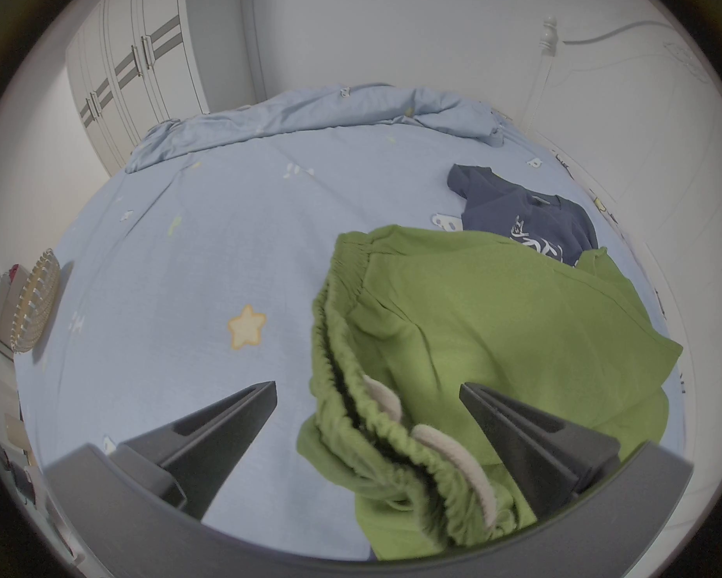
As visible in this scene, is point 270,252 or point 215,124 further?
point 215,124

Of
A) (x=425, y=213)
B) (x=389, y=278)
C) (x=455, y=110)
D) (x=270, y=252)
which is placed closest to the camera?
(x=389, y=278)

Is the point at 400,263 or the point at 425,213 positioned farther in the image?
the point at 425,213

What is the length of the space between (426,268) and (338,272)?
0.07 metres

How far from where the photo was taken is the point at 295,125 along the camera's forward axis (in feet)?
1.25

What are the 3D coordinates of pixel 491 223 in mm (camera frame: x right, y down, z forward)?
(126, -63, 167)

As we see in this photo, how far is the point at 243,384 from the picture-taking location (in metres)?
0.12

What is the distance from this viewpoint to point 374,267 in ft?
0.51

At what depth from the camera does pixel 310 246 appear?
18.6cm

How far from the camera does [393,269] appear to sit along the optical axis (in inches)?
6.08

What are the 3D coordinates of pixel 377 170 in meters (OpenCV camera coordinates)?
(0.023, -0.172, 0.266)

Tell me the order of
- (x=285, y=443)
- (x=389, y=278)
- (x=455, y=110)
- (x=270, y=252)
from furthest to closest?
1. (x=455, y=110)
2. (x=270, y=252)
3. (x=389, y=278)
4. (x=285, y=443)

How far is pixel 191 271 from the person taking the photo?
0.559 ft

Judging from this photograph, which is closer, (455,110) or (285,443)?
(285,443)

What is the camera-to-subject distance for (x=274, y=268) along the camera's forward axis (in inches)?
6.75

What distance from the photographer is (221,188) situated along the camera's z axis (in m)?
0.25

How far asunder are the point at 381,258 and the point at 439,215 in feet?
0.35

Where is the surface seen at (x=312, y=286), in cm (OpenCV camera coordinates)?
(-3.9, -0.2, 16.3)

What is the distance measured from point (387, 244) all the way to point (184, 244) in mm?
236

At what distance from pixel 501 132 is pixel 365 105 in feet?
1.21

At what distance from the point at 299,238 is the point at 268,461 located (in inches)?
7.21

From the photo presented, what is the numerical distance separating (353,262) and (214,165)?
0.40 meters

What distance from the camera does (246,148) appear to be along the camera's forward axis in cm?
34.5
